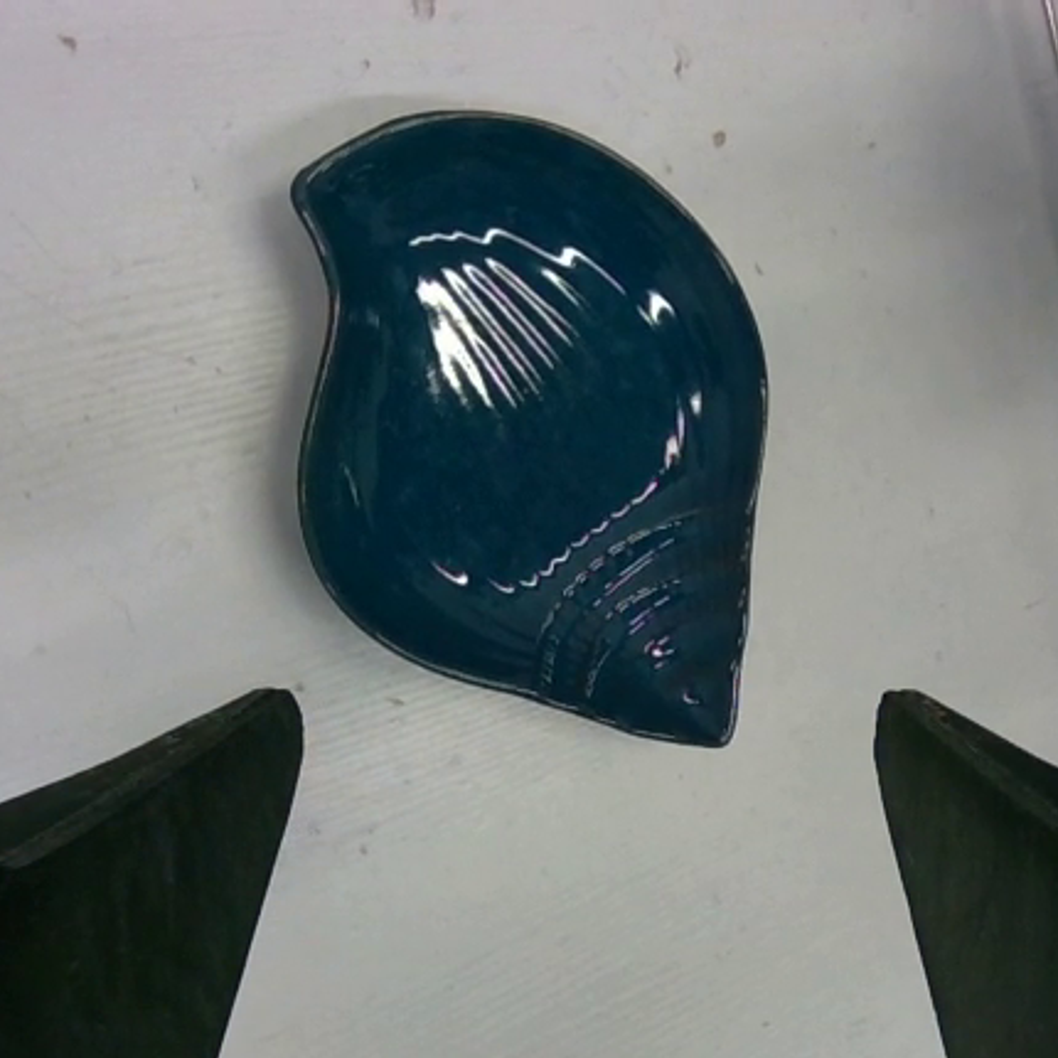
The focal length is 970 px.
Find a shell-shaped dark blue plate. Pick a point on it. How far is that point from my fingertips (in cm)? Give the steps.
Where the fingertips would meet: pixel (583, 709), depth ≈ 14.9 cm
Shell-shaped dark blue plate: pixel (535, 419), depth ≈ 27.7 cm
Forward = object depth - fingertip depth = 27.7 - 14.9 = 12.8 cm
Right of the fingertips ≈ -1.9 cm
Down from the fingertips ≈ -6.9 cm
Distance = √(forward² + right² + down²) = √(12.8² + (-1.9)² + (-6.9)²) = 14.7 cm
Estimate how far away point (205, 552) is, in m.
0.27
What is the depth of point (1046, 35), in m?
0.40
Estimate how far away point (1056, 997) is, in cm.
8.9
